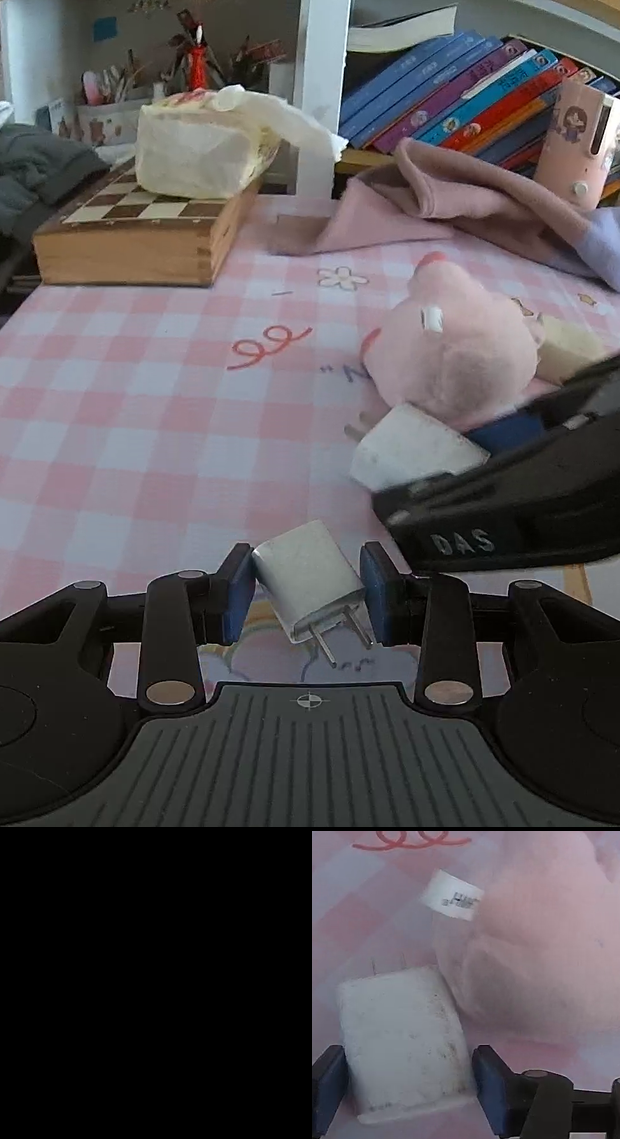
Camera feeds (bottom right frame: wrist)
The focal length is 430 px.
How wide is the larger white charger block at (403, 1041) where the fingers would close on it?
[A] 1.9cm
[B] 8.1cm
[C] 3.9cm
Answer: [C] 3.9cm
